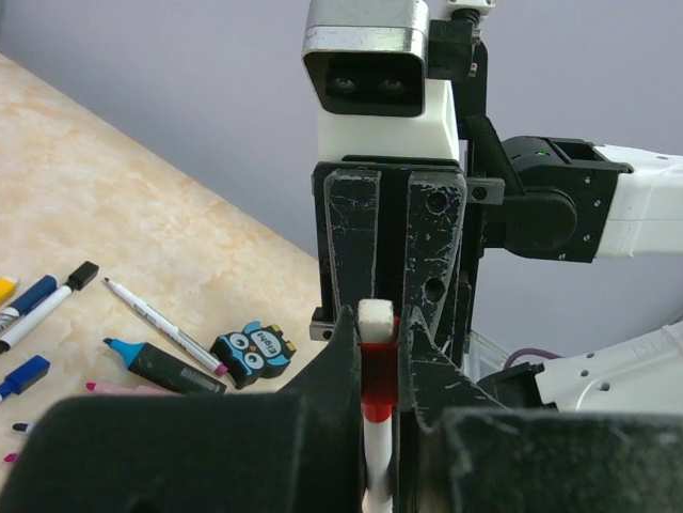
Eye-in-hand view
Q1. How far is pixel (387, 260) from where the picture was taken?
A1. 18.0cm

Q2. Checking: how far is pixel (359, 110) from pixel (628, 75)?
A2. 47.6cm

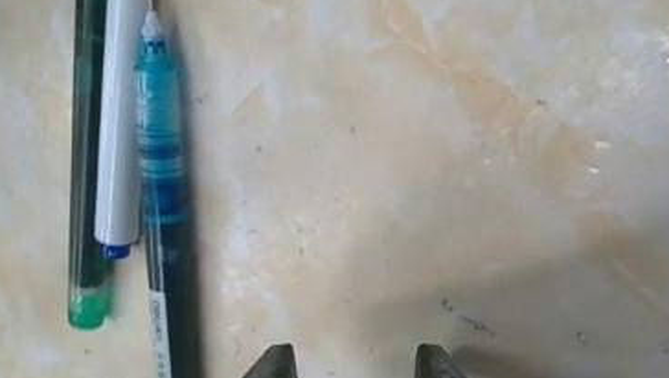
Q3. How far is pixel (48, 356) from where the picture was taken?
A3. 23.6cm

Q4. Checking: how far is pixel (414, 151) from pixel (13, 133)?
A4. 12.6cm

